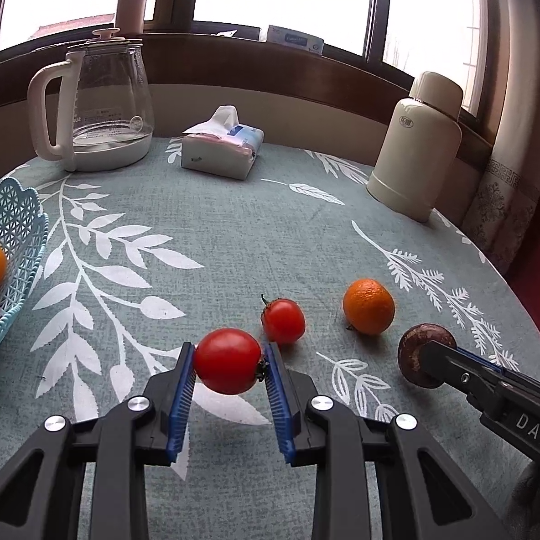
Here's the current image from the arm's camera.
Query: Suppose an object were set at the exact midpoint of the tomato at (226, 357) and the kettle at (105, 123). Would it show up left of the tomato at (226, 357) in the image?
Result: Yes.
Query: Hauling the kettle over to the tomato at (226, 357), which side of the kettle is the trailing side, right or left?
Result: Left.
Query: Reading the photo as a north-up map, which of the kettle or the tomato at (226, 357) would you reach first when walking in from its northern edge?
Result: The kettle.
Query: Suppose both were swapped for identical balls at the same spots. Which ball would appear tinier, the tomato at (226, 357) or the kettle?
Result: The kettle.
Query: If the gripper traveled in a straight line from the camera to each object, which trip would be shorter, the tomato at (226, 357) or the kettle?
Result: The tomato.
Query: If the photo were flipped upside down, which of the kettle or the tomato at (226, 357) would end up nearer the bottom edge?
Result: The kettle.
